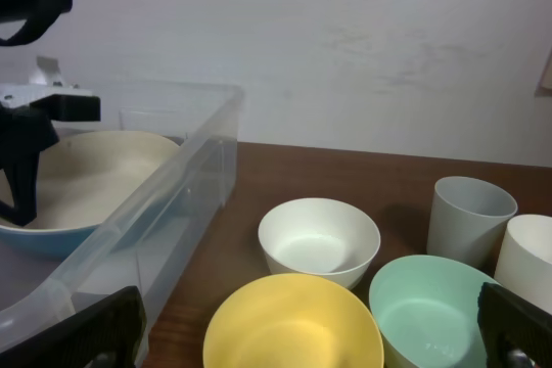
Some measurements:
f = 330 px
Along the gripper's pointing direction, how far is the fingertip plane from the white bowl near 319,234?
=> 25.0 cm along the approach axis.
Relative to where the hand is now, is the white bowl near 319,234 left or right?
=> Hmm, right.
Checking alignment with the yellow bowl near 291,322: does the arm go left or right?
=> Hmm, left.
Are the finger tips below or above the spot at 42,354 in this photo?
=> In the photo, the finger tips are above the spot at 42,354.
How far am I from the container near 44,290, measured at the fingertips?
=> I'd put it at 12.1 cm.
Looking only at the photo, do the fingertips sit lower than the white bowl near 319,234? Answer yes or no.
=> Yes.
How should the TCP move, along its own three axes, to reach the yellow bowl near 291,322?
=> It's 1.1 cm to the left, 15.2 cm down and 13.3 cm forward.
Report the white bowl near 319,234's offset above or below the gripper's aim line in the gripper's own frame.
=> In gripper coordinates, the vertical correction needed to align with the white bowl near 319,234 is 14.1 cm down.
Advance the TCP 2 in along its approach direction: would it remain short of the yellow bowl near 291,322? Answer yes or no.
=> Yes
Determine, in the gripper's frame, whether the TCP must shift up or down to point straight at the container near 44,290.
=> For pointing at the container near 44,290, the required vertical shift in the gripper's own frame is down.
